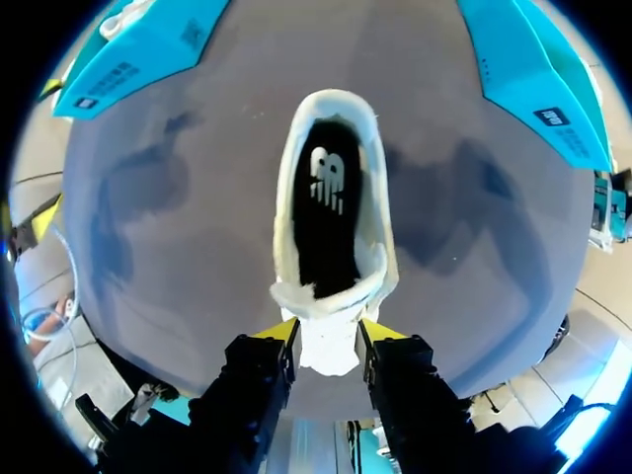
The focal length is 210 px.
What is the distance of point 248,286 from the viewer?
0.803 ft

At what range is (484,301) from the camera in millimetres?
265

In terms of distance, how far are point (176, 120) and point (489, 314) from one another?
574 mm

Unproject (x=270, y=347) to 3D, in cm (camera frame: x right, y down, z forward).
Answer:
(-2.6, 4.5, 7.9)

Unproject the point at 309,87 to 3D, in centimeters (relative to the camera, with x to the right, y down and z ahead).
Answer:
(-2.3, -17.4, 18.5)

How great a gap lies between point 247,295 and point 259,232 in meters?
0.087

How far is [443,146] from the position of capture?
0.204 m

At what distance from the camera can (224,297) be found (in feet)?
0.816

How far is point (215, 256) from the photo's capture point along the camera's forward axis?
0.766 feet

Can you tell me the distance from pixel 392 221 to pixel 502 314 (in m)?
0.308

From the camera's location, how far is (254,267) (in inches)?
9.36

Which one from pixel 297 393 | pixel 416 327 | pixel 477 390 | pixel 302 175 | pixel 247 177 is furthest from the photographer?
pixel 477 390

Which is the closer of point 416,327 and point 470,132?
point 470,132

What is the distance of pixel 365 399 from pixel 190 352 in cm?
34.4

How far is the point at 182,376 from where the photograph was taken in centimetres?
30.3

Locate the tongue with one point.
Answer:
(328, 341)

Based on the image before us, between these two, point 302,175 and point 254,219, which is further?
point 254,219

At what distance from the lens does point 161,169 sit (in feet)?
0.656

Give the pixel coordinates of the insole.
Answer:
(321,227)
